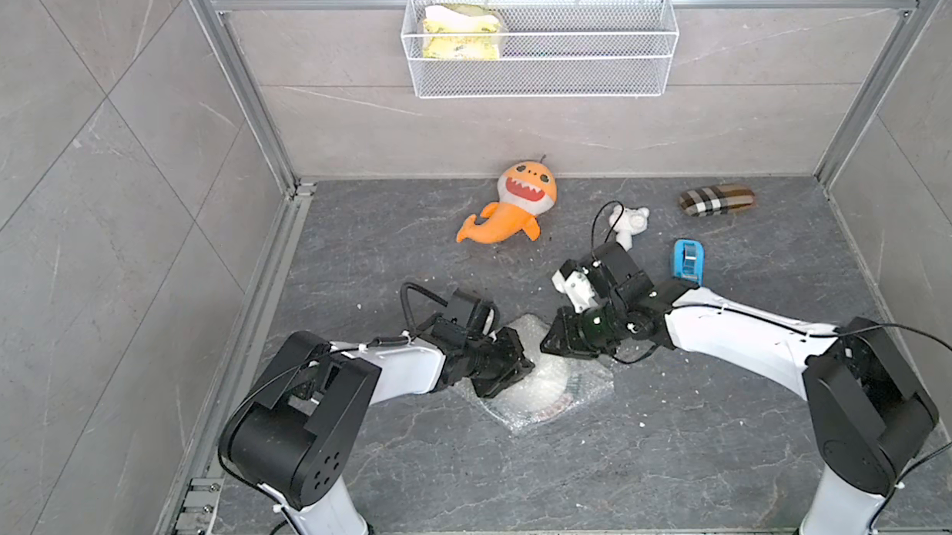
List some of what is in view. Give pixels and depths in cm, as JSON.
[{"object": "plaid brown pouch", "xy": [709, 199], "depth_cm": 114.4}, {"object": "orange shark plush toy", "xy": [526, 189], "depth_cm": 109.5}]
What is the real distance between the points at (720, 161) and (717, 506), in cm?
70.7
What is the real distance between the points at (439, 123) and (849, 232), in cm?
90.2
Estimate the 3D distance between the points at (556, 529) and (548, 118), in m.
0.74
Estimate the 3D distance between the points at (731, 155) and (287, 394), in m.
1.03
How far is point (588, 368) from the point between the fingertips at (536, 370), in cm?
8.6
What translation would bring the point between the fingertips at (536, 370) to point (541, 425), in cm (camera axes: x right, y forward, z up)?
0.6, -6.0, -6.9
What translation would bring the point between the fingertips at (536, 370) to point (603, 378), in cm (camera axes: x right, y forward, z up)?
11.1, 0.4, -1.4
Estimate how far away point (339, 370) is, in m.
0.53
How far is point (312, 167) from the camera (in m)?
1.25
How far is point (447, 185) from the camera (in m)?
1.22
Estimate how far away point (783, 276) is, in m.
1.07
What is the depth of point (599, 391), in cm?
90.0
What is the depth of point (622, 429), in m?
0.89
